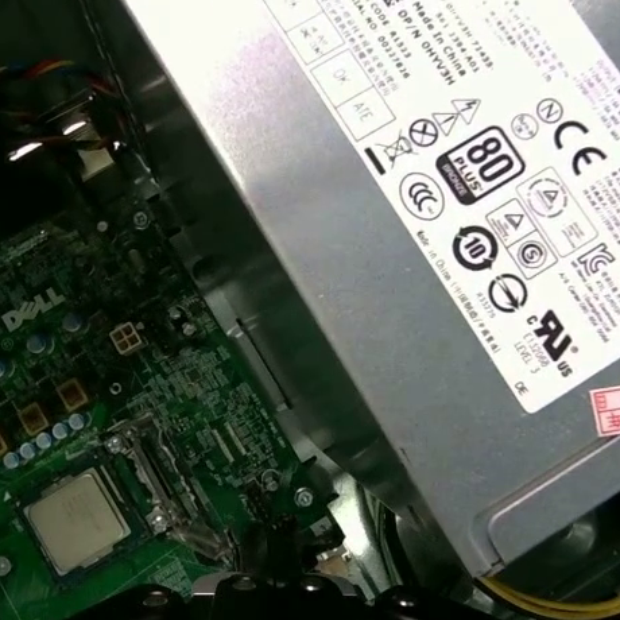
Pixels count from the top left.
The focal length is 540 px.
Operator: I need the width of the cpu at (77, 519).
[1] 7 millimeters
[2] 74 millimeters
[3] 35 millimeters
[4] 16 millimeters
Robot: 3
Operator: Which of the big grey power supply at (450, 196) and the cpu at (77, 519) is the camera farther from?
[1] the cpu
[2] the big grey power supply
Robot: 1
